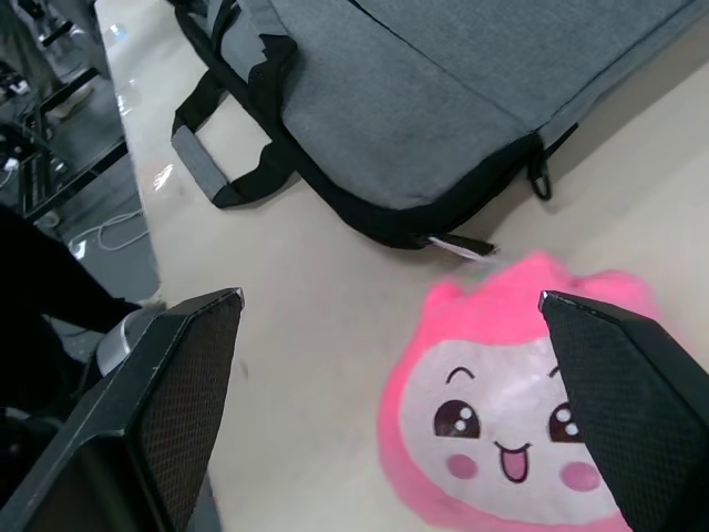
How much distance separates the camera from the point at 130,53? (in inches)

Roughly 17.5 in.

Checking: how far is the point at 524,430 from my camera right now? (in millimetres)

The point at 524,430 sits about 138 mm away.

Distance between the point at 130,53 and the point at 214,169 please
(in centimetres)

roughly 26.1 cm

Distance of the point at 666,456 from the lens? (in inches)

Around 2.5 in.

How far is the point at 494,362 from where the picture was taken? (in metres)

Close to 0.149 m.

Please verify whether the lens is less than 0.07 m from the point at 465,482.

No

